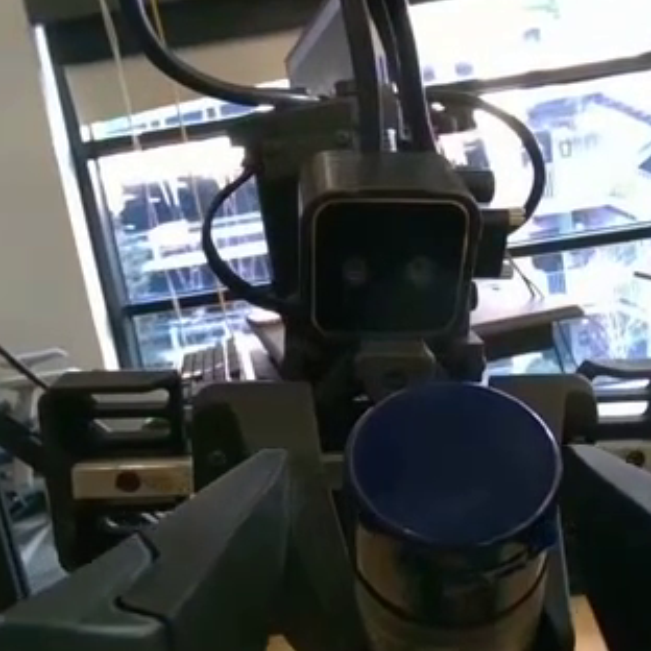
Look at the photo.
Set the gripper width for the dark round cap at (453, 460): how wide is it? 2.9 cm
